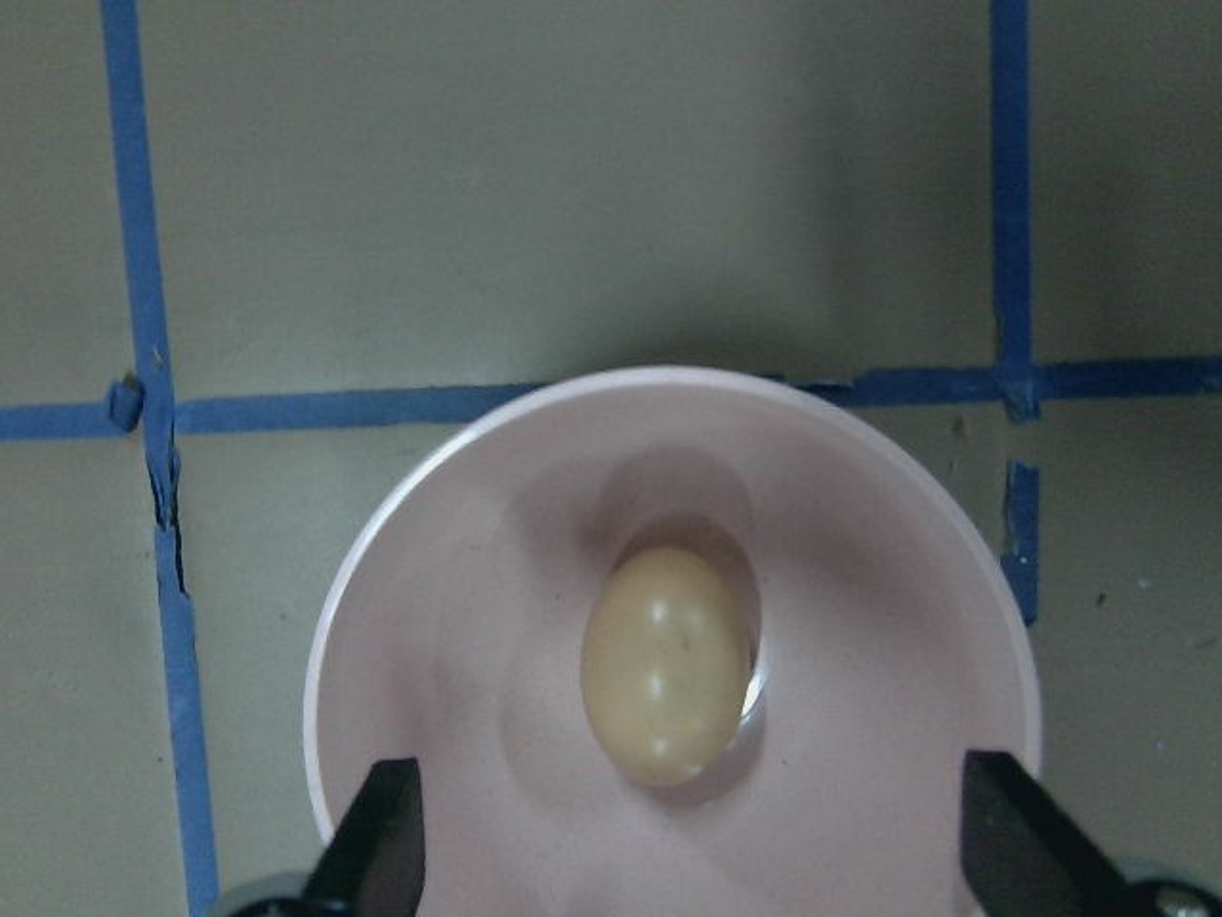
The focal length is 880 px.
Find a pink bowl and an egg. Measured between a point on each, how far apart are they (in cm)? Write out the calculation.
Pink bowl: at (892, 660), depth: about 20.9 cm
Egg: at (669, 640), depth: about 20.5 cm
Difference in the image plane: about 5.3 cm
Depth difference = 20.9 - 20.5 = 0.4 cm
Total distance = sqrt(difference in the image plane^2 + depth difference^2) = sqrt(5.3^2 + 0.4^2) = 5.3 cm
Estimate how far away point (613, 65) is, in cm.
22.1
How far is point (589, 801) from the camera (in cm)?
23.5
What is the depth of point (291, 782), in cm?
24.6
